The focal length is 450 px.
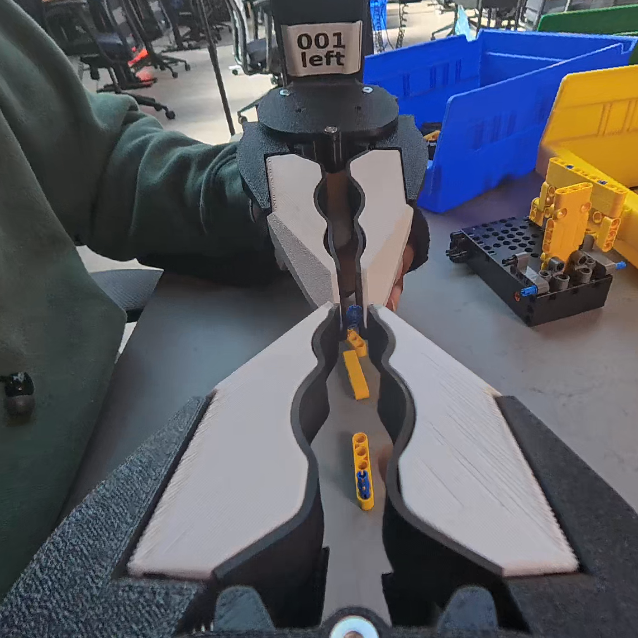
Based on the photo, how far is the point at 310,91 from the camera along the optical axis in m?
0.25

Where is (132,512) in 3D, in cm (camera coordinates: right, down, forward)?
(-2.9, 3.1, 7.2)

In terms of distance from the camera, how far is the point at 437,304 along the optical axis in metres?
0.32

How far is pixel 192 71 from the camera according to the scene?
5.05 meters

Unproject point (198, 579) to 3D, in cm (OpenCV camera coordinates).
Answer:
(-1.6, 3.7, 6.2)

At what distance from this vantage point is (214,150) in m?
0.36

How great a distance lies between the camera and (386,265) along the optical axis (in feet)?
0.60

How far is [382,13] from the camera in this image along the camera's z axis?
11.891ft

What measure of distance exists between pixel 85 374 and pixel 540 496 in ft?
0.87

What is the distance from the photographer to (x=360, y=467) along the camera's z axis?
0.22 m

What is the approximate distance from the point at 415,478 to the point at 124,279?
50.2 cm

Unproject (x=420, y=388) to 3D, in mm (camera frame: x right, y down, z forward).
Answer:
(23, 16, 95)

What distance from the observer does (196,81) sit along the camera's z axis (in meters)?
4.69

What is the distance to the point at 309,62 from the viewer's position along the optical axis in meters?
0.25
